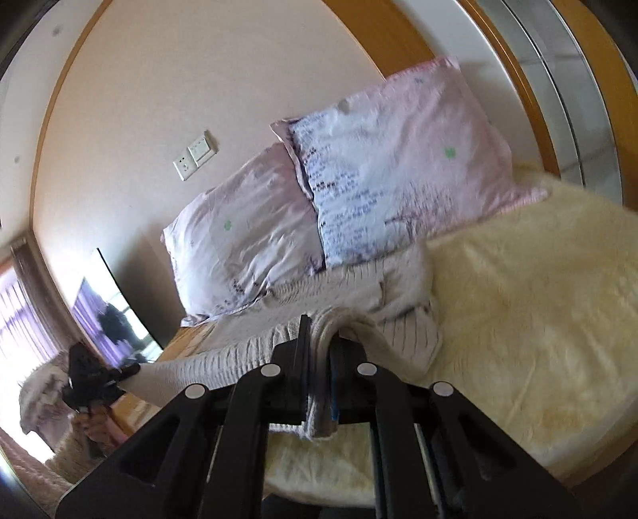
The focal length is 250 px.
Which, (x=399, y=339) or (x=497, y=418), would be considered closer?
(x=497, y=418)

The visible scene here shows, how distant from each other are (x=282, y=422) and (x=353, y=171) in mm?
462

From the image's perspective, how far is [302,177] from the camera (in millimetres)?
552

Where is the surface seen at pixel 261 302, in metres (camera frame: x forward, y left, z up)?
(0.575, 0.136, -0.104)

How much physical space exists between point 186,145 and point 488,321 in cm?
88.6

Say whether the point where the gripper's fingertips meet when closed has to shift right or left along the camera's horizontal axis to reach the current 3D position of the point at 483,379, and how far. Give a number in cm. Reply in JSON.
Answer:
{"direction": "right", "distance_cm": 13.7}

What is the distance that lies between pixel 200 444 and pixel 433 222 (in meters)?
0.440

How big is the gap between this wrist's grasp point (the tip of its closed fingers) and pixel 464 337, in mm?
169

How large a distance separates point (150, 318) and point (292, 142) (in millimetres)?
991

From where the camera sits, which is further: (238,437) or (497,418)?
(497,418)

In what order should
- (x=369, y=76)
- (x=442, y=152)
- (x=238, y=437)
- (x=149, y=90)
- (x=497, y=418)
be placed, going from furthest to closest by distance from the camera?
(x=149, y=90) → (x=369, y=76) → (x=442, y=152) → (x=497, y=418) → (x=238, y=437)

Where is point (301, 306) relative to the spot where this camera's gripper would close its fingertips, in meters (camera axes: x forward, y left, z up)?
(0.329, 0.032, -0.052)

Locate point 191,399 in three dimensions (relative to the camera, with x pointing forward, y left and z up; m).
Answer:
(0.062, 0.040, -0.045)

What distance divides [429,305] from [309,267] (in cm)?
32.3

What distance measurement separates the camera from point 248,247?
582mm

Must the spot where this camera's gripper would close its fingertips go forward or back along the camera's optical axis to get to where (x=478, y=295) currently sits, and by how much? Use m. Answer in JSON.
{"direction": "forward", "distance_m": 0.111}

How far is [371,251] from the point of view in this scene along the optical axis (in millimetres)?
464

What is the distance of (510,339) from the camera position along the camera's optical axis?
0.166 m

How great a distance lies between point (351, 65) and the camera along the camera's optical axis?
488 mm

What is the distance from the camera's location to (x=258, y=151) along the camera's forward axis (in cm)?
64.0

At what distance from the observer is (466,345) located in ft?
0.644

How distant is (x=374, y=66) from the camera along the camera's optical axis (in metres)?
0.477

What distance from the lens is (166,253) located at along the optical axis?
2.831 feet

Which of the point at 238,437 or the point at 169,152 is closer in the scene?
the point at 238,437

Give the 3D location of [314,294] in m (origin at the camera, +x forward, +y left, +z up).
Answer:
(0.479, 0.007, -0.069)

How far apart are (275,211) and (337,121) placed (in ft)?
0.825

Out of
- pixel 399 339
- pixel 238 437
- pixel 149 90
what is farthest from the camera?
pixel 149 90
